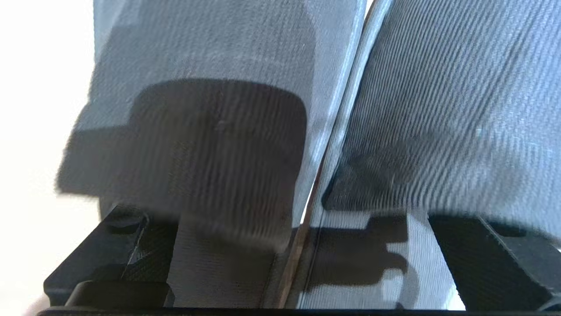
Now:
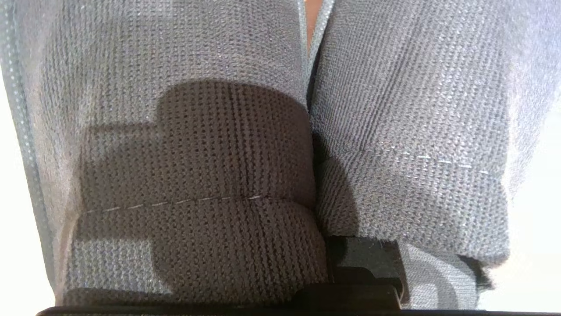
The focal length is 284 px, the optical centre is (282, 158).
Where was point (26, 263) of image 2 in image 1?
out of view
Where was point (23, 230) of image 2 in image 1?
out of view
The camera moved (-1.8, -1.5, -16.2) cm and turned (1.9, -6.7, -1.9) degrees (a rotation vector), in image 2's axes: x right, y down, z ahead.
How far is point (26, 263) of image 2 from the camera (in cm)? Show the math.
Match in image 1: out of view, so can't triangulate
Estimated depth ≈ 30.3 cm
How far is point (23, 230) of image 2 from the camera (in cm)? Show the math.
Match in image 1: out of view, so can't triangulate
Estimated depth ≈ 29.8 cm
